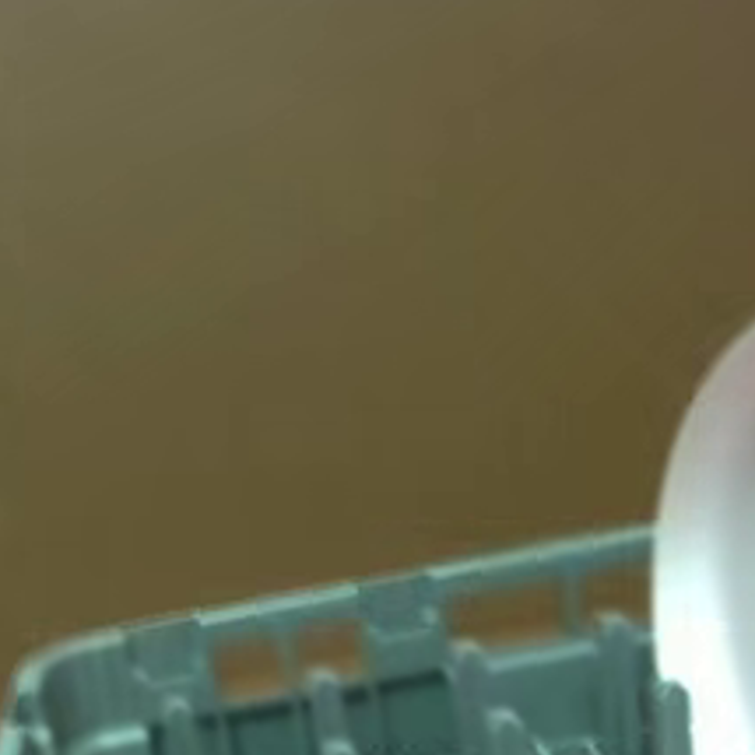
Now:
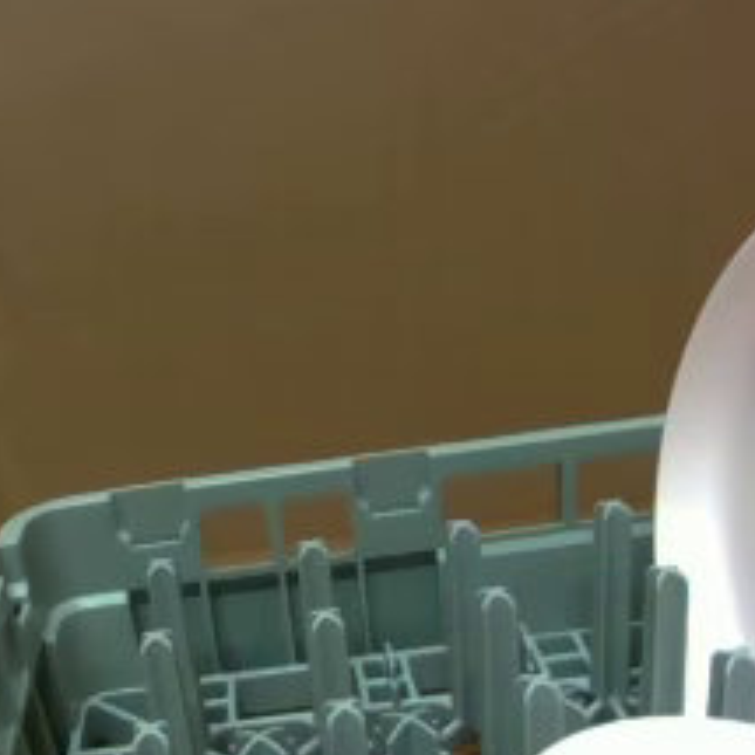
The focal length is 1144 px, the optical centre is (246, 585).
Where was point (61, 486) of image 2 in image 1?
[78, 625]
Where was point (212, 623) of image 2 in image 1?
[231, 753]
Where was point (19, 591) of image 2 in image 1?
[41, 737]
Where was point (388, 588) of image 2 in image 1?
[401, 707]
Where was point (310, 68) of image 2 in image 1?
[295, 219]
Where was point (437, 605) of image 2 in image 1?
[450, 724]
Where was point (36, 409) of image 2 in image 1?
[51, 552]
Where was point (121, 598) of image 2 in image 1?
[140, 735]
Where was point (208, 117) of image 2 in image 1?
[201, 270]
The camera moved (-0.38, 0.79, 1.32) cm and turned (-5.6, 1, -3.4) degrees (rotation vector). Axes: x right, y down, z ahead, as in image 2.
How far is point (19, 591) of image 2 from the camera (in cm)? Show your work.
In image 1: (41, 737)
Lens distortion: small
With the camera's turn undone = (41, 737) rotated by (5.6, -1, 3.4) degrees = (17, 612)
Disparity in y = 612 − 591 = 21 px
Pixels from centre = 612 − 585 = 27 px
Depth = (focal length × move down − pixels from centre × move ahead) ÷ disparity = (1144 × 0.79 − 27 × 1.32) ÷ 21 = (903.76 − 35.64) ÷ 21 = 868.12 ÷ 21 = 41.3 cm
